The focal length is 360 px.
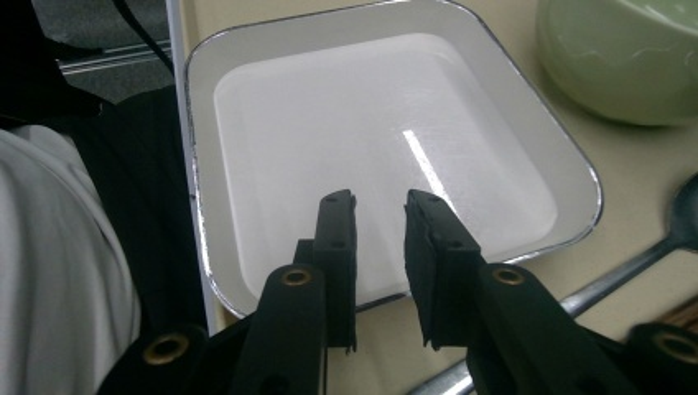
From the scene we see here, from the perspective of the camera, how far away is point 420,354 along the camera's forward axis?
0.415ft

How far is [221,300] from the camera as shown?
0.107 m

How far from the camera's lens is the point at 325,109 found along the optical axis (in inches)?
7.08

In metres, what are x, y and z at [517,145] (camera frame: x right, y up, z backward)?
(0.081, 0.025, -0.170)

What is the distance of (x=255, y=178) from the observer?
16.0cm

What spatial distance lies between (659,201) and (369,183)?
0.127 m

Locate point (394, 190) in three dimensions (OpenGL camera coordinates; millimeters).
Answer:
(20, 3, -158)

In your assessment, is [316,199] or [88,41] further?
[88,41]

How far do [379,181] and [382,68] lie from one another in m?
0.072

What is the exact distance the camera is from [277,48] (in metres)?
0.201

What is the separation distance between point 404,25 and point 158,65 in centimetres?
113.2

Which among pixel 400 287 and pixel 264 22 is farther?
pixel 264 22

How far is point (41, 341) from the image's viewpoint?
166mm

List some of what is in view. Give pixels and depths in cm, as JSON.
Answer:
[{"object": "plate", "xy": [371, 106], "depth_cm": 18.1}, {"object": "bowl", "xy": [626, 56], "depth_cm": 14.2}]

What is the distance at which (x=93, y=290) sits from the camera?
201 mm

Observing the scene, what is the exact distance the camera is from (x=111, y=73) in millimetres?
1084

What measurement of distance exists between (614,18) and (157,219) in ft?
0.918

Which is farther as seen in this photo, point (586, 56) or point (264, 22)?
point (264, 22)
